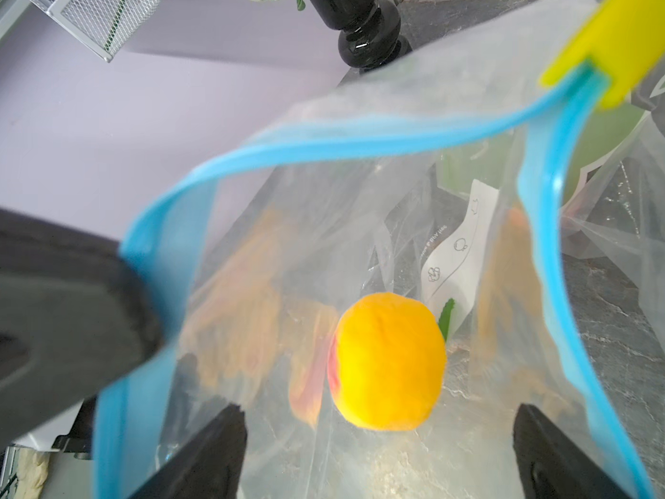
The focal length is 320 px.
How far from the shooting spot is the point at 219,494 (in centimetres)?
8.9

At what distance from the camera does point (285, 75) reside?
0.642 m

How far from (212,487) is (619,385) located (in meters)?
0.269

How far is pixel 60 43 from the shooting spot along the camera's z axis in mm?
502

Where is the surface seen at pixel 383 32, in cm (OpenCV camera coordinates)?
(7.5, -29.0, 44.9)

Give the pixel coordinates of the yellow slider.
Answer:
(620, 39)

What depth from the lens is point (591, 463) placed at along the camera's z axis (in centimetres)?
6.5

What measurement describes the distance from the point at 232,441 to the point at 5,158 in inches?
25.24

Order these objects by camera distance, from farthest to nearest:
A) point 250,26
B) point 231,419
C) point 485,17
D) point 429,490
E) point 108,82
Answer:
1. point 250,26
2. point 108,82
3. point 485,17
4. point 429,490
5. point 231,419

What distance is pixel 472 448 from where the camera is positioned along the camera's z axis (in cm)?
25.4

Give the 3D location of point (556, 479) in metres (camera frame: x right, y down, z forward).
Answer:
(0.052, 0.049, 0.068)

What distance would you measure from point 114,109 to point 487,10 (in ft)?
1.984

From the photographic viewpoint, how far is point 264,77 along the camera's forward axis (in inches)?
24.71

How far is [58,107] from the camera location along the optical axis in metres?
0.530

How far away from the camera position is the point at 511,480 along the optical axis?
229 mm

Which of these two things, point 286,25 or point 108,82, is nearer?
point 108,82

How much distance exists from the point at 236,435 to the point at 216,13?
0.643 meters

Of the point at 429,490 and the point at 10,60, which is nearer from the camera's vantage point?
the point at 429,490
